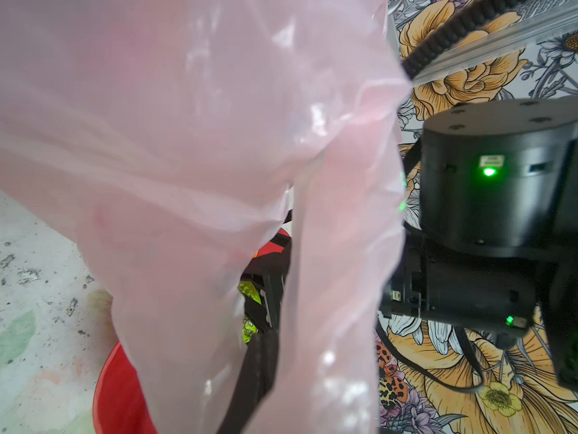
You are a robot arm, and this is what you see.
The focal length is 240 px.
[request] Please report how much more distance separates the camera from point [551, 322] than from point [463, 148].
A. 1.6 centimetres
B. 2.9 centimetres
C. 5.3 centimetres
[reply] B
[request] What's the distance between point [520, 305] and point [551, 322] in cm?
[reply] 1.3 centimetres
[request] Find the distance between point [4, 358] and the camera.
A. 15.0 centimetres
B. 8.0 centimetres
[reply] A
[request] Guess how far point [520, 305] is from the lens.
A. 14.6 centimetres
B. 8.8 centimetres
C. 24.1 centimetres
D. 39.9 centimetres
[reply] A
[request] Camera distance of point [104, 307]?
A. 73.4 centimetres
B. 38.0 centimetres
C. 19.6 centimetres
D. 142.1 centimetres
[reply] C
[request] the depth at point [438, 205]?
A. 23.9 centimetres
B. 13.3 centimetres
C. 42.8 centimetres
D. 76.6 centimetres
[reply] B
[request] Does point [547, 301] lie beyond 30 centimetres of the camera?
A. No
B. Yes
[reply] A
